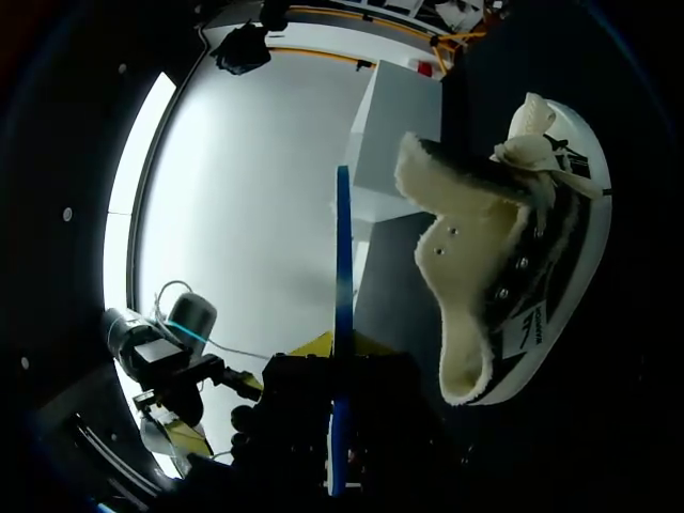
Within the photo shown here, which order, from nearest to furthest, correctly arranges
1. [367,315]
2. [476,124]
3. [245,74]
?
1. [476,124]
2. [367,315]
3. [245,74]

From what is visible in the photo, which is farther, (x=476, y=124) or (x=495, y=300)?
(x=476, y=124)

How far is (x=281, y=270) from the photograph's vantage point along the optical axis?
5.087 feet

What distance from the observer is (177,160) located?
4.541 feet

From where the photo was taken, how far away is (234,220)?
1485 mm

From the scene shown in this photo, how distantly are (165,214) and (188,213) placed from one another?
0.262 meters

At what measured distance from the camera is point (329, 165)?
5.029 ft

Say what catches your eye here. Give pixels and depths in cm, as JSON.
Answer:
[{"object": "white low-top canvas shoe", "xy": [513, 258], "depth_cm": 8.5}]

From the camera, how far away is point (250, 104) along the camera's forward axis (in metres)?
1.420

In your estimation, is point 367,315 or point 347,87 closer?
point 367,315

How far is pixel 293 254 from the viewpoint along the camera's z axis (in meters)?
1.552

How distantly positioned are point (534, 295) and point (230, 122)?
1974 mm

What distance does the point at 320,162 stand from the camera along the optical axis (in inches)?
60.00

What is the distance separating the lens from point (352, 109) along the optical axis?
1514mm

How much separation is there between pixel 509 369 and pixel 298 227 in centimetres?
152.0

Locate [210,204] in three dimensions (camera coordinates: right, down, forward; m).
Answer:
(-0.998, -0.360, 1.452)

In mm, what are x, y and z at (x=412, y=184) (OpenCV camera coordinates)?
(44, -44, 137)

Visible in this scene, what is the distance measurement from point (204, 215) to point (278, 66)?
1.423 m
